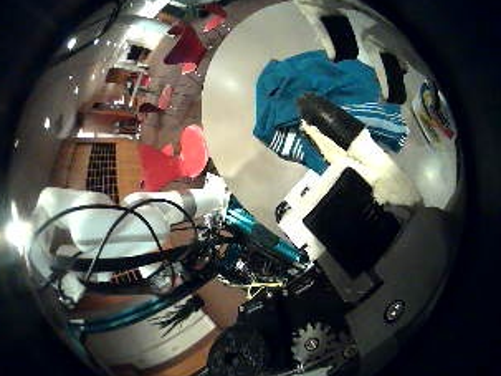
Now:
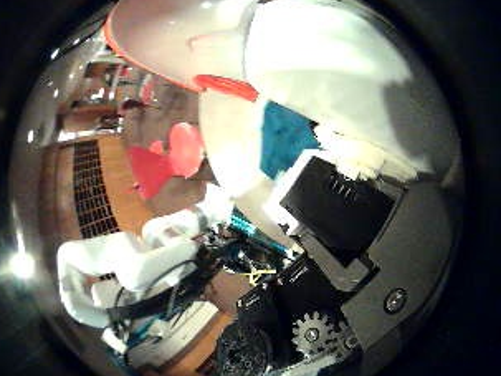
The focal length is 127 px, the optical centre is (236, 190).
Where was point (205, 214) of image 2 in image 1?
[196, 199]
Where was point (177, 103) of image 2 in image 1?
[192, 112]
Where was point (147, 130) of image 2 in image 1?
[163, 136]
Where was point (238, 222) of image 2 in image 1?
[235, 218]
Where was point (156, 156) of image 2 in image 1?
[166, 156]
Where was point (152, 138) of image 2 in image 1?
[166, 142]
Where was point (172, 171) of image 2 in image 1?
[180, 171]
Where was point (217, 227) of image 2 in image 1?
[210, 221]
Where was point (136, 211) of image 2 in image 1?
hidden
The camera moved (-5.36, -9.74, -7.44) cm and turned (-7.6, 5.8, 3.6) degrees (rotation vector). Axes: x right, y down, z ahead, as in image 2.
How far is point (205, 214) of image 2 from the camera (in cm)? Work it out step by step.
Same point in image 1: (196, 199)
Lens distortion: small
Without the rotation = (196, 199) rotated by (7.6, -5.8, -3.6) degrees = (182, 185)
Shift in y = 185 − 214 = -29 px
Pixels from centre = 185 − 190 = -5 px
Depth = (focal length × move down − pixels from centre × move ahead) ÷ shift = (127 × (-9.74) − (-5) × (-7.44)) ÷ (-29) = (-1236.98 − 37.2) ÷ (-29) = -1274.18 ÷ (-29) = 43.9 cm
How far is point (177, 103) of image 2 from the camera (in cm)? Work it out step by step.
Same point in image 1: (192, 112)
Lens distortion: too large to triangulate
Depth ≈ 146.0 cm
